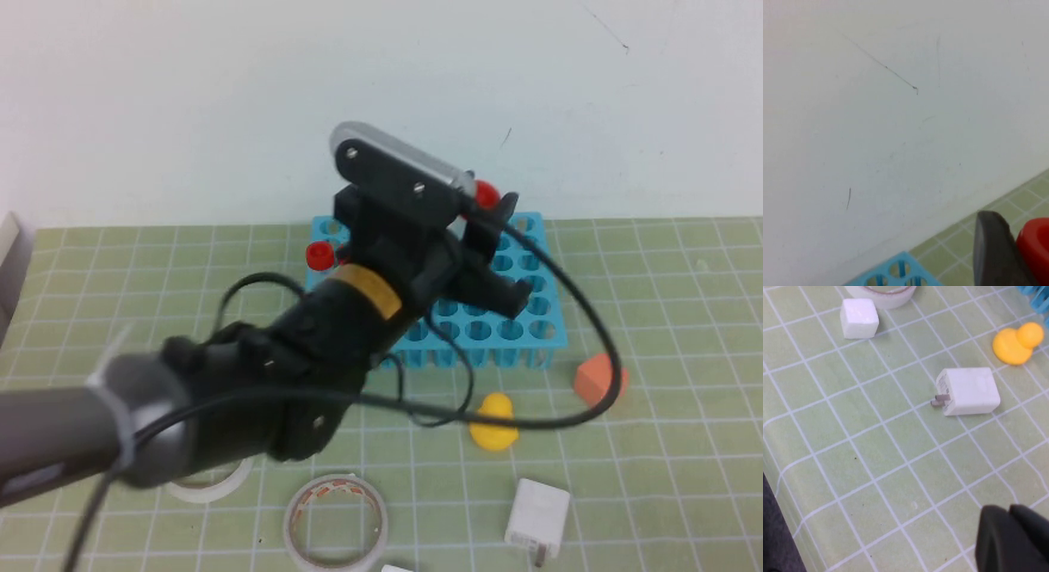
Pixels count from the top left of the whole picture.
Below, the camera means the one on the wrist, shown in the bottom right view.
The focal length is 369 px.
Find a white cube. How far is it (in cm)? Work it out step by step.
Position in the image: (860, 319)
Edges: (859, 298), (859, 338)
Span in pixels = 338 - 298 = 40 px
True span: about 4.0 cm
Distance = focal length * true span / span in pixels = 369 * 4.0 / 40 = 36.9 cm
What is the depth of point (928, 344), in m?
0.418
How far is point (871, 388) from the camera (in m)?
0.380
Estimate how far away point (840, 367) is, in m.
0.382
